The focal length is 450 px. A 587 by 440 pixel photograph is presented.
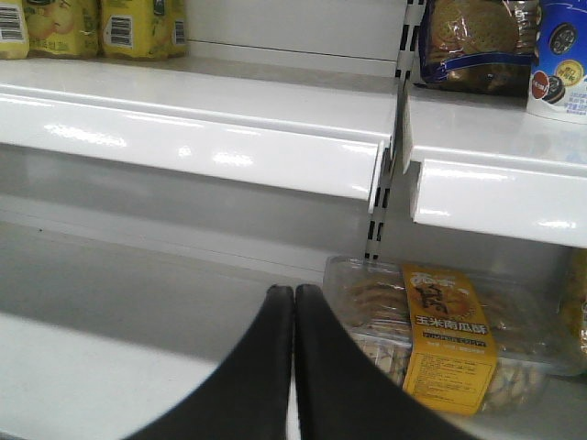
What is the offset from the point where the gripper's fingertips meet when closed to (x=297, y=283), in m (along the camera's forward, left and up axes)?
(0.539, -0.008, -0.083)

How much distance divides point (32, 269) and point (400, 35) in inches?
23.12

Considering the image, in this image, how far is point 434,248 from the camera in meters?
0.606

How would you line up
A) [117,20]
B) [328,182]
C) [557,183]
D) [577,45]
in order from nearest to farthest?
[557,183] < [328,182] < [577,45] < [117,20]

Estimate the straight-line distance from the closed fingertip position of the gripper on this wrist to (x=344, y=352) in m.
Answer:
0.038

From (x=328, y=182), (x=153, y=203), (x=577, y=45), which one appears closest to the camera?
(x=328, y=182)

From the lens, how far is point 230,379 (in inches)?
2.92

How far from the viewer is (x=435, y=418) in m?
0.063

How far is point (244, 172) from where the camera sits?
238mm

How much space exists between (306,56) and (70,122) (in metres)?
0.364

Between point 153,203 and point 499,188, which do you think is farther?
point 153,203

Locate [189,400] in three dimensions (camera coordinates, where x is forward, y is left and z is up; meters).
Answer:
(0.068, 0.015, -0.029)

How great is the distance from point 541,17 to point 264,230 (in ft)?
1.445

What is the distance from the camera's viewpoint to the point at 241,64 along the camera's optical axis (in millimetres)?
539

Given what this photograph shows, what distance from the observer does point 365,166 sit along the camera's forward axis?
22.5 centimetres

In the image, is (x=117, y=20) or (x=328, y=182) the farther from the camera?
(x=117, y=20)

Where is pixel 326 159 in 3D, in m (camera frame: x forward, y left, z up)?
(0.228, -0.017, 0.023)

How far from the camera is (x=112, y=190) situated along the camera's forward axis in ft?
2.304

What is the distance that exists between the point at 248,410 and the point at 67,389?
1.533 feet

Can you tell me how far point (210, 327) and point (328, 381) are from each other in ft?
1.662

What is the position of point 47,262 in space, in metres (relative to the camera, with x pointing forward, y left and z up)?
(0.674, 0.361, -0.083)

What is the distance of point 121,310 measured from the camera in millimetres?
578

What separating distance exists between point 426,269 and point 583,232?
1.153ft

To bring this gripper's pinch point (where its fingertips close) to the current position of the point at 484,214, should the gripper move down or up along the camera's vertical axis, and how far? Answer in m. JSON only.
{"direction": "up", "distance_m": 0.027}

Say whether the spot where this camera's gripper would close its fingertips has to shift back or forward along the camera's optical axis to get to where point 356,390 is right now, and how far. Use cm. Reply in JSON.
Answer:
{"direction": "back", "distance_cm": 4.9}

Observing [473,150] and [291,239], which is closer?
[473,150]

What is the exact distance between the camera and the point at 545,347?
16.49 inches
